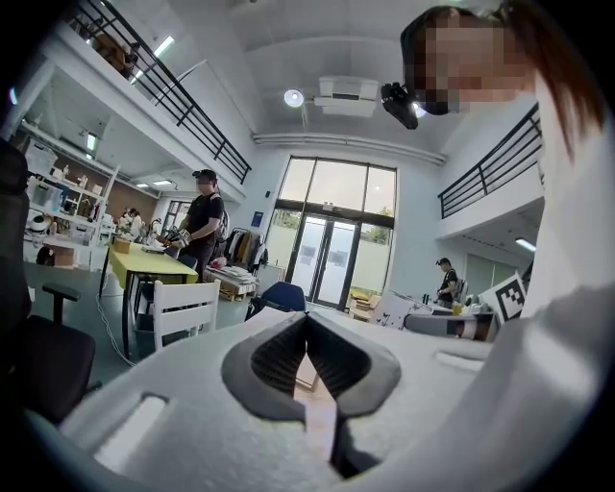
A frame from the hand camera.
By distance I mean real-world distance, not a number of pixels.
Q: How far is point (316,248) to point (189,255)? Round it. Use a full sentence.
A: Taking depth into account, point (316,248) and point (189,255) are 3.1 metres apart.
Q: Please report the distance between the lens and point (412,266). Round it. Use a full sentence.
A: The range from the camera to point (412,266) is 3.2 metres.
Q: Find the distance between point (329,195) and point (342,254). Round it. Tell me briefly.
A: Straight-line distance, point (329,195) to point (342,254): 1.8 metres.
Q: the depth at point (316,248)? Round it. Use a full sentence.
A: The estimated depth of point (316,248) from the camera is 4.0 metres.
Q: Is point (387,218) more than 6.9 metres from where the picture was taken?
A: No
Q: depth from camera for point (342,254)
Round it. Use a full sentence.
A: The z-distance from the camera to point (342,254) is 3.9 metres.
Q: point (189,255) further than 2 metres from cam
A: No
Q: So how far away from us is point (422,277) in this picture? Round it. Use a full sentence.
A: The distance between the lens and point (422,277) is 3.1 metres.
